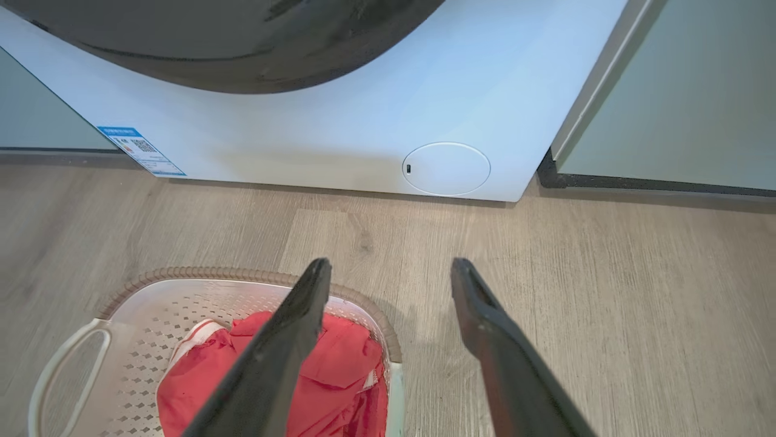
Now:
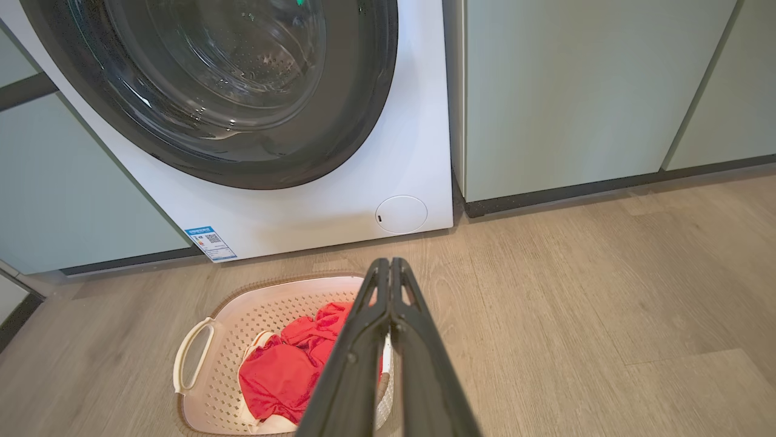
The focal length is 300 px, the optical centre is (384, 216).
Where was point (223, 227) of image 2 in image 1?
[154, 133]
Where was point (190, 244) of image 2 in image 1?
[115, 146]
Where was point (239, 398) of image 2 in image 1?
[158, 426]
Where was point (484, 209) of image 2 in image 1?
[571, 181]
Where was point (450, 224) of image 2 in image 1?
[515, 199]
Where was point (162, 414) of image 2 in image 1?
[74, 390]
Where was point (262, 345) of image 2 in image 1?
[201, 341]
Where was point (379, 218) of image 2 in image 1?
[408, 169]
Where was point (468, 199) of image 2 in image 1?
[561, 170]
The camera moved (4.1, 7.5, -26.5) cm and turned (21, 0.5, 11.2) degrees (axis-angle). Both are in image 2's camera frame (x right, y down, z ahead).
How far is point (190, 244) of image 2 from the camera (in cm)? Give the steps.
Same point in image 1: (115, 146)
Lens distortion: too large to triangulate
Depth by eye ≈ 71.9 cm
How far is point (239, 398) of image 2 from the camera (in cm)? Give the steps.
Same point in image 1: (158, 426)
Lens distortion: too large to triangulate
Depth by eye ≈ 46.4 cm
